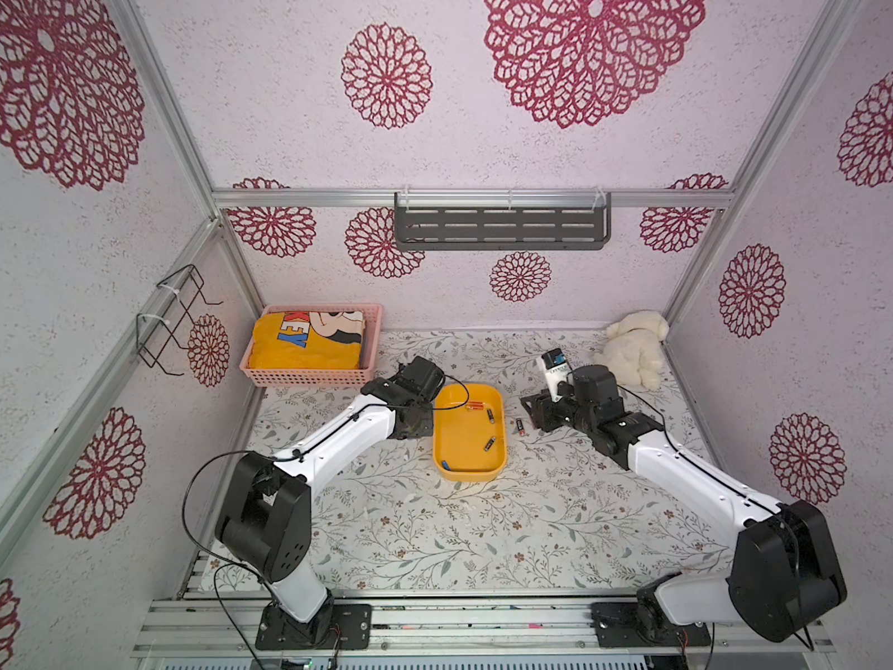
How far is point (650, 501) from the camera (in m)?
0.915
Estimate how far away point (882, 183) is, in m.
0.655
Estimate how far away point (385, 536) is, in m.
0.868
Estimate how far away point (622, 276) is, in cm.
115.7
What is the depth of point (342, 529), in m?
0.871
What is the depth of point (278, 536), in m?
0.447
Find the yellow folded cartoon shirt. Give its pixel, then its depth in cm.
(333, 339), 112.6 cm
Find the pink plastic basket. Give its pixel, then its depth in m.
(289, 344), 1.089 m
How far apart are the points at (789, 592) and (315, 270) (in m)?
1.109
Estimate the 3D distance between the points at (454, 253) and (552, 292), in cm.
31.4
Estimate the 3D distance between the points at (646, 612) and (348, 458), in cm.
53.5
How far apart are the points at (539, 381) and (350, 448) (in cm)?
70.0
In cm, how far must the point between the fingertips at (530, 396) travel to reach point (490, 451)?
19.8
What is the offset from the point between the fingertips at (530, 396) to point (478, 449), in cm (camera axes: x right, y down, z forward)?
-10.0, 13.4, 12.6
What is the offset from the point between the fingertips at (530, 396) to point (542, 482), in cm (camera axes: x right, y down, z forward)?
4.2, 19.9, 7.8
